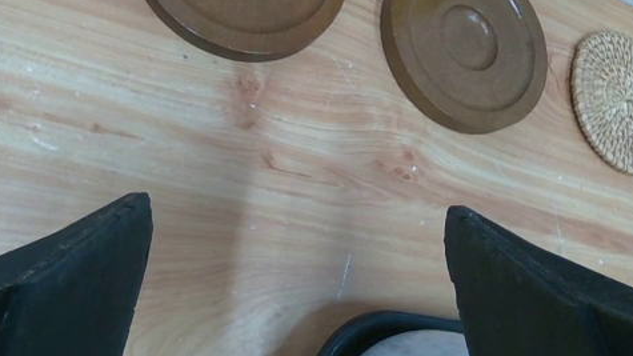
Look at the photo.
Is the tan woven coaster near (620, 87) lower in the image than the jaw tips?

No.

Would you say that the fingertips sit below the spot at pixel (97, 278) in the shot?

No.

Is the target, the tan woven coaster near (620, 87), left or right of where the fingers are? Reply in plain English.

From the hand's current position, the tan woven coaster near (620, 87) is to the right.

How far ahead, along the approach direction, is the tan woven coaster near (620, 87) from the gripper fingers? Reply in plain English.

Projected onto the approach axis, the distance from the fingertips to the tan woven coaster near (620, 87) comes to 174 mm.

